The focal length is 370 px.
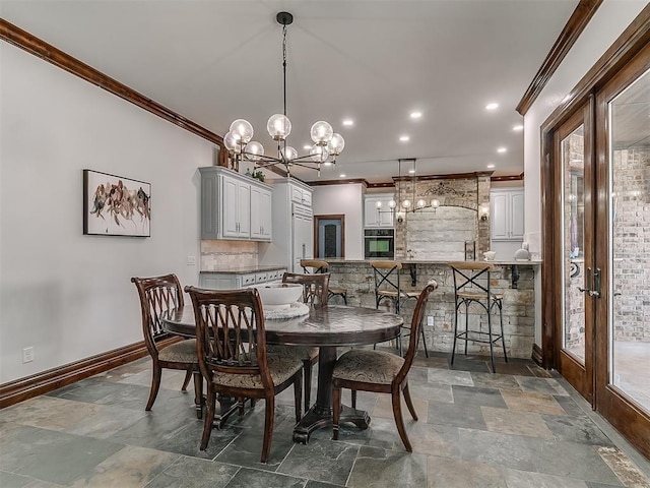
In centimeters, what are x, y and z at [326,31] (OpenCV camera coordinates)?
(1, -160, 281)

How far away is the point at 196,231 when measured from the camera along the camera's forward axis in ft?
16.2

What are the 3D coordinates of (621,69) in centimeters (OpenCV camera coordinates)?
(176, -103, 221)

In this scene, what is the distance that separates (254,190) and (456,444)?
181 inches

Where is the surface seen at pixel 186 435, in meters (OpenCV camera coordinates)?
(-0.86, 1.18, 2.30)

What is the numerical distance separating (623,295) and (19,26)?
4563 mm

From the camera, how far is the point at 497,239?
336 inches

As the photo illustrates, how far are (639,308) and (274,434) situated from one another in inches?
90.8

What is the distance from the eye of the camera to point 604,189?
2.42m

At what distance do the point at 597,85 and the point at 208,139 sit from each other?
4.41m

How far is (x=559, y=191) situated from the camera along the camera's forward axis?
337 cm

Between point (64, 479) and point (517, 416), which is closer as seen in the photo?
point (64, 479)

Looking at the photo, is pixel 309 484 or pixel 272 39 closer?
pixel 309 484

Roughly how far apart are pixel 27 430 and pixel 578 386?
3.90 meters

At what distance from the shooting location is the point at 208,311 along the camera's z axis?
2045mm

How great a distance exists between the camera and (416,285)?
4.46 meters

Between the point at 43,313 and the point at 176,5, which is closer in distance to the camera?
the point at 176,5

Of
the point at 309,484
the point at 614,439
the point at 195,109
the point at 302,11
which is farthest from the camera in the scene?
the point at 195,109

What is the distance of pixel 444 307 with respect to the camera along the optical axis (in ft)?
14.1

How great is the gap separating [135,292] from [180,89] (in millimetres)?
2160

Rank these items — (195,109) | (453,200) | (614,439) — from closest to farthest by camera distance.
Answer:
(614,439) < (195,109) < (453,200)

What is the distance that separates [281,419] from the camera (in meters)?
2.53

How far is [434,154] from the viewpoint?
655 centimetres
